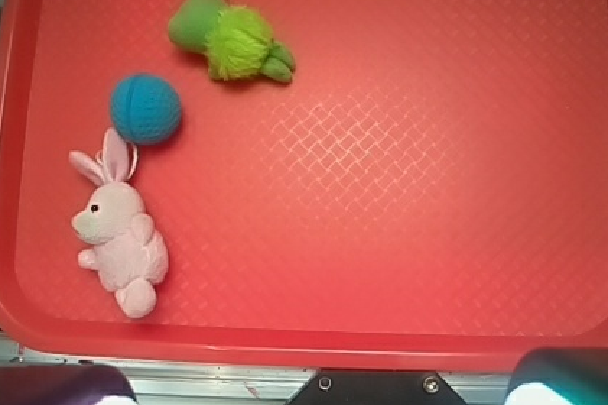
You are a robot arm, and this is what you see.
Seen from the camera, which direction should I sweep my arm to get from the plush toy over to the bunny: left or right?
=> Left
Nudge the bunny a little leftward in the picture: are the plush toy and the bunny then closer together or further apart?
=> Further apart
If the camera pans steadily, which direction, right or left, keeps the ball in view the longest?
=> Left
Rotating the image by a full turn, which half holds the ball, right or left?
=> Left
